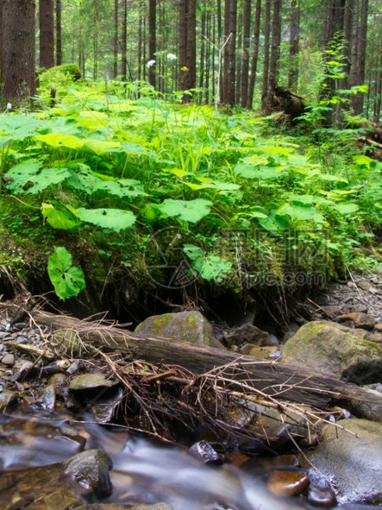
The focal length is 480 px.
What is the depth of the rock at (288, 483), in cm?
290.4
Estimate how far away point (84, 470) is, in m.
2.691
